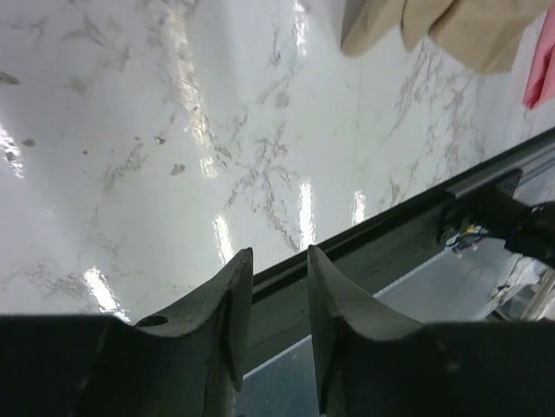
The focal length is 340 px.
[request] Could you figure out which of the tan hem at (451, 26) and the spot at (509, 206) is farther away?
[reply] The spot at (509, 206) is further away.
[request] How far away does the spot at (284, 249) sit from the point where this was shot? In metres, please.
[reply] About 0.348 m from the camera.
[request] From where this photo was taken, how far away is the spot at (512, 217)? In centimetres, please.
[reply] Close to 49.1 cm.
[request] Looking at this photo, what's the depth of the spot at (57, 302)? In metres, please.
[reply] Depth: 0.241 m.
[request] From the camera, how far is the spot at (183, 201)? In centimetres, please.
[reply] The spot at (183, 201) sits about 25.5 cm away.
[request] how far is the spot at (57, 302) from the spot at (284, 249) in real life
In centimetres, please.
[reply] 19.7 cm or so.
